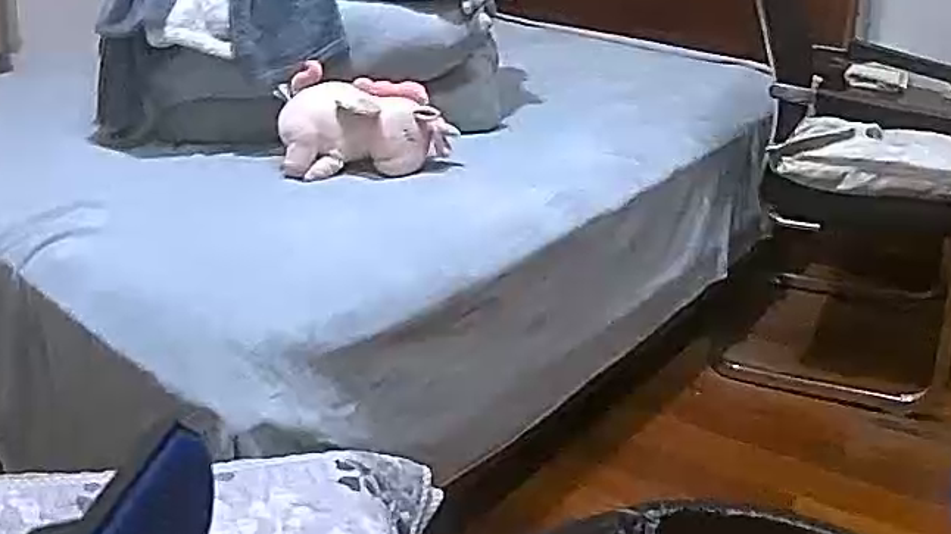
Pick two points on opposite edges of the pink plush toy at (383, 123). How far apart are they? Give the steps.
Actual span: about 30.0 cm
Opposite edges: (277, 123), (448, 123)
Span in pixels = 448 - 277 = 171 px
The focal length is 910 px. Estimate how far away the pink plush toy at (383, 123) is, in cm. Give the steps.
Depth = focal length * actual span / span in pixels = 910 * 30.0 / 171 = 159.6 cm
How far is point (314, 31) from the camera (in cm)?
162.0
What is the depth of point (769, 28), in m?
1.635
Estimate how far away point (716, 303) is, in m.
2.130
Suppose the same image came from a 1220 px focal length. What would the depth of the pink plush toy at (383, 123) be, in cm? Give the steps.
Depth = focal length * actual span / span in pixels = 1220 * 30.0 / 171 = 214.0 cm
